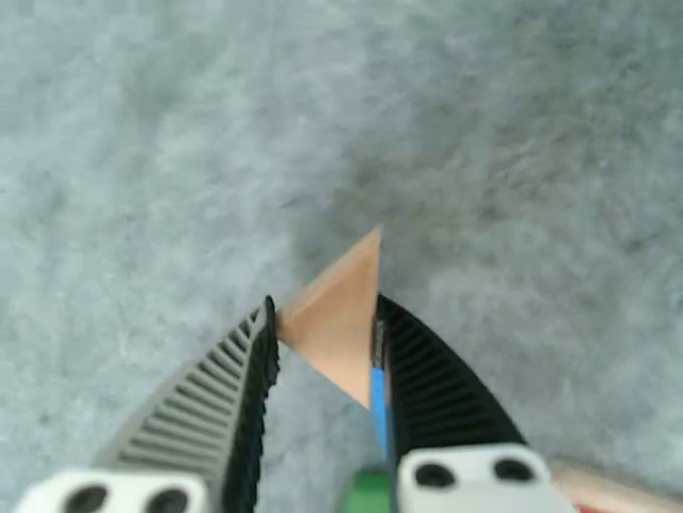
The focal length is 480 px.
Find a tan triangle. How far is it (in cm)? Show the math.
Location: (326, 325)
Opposite edges: (281, 310), (372, 318)
Apparent size = sqrt((372 - 281)**2 + (318 - 310)**2) = 91 px
Physical size ~ 2.3 cm
Distance from the camera = focal length * physical size / apparent size = 480 * 2.3 / 91 = 12.1 cm
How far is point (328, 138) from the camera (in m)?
0.126
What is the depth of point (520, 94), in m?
0.120
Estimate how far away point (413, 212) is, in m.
0.134
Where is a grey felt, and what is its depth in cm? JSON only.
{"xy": [200, 150], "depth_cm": 12.8}
